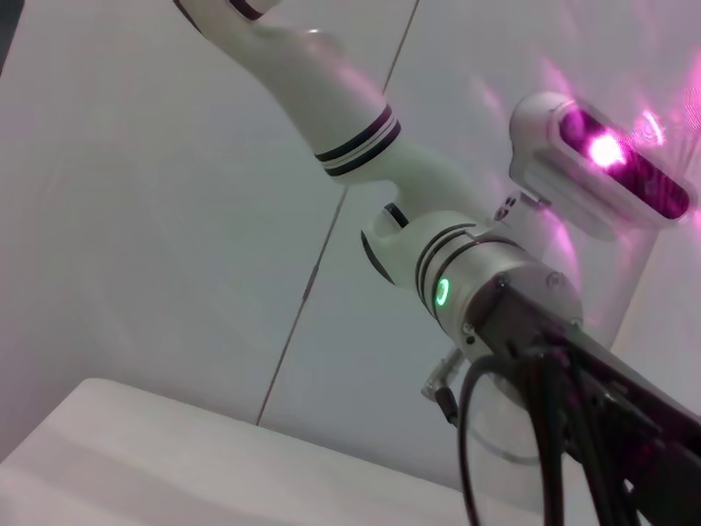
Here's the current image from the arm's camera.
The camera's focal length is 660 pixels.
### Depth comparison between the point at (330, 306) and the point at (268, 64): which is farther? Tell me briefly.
the point at (330, 306)

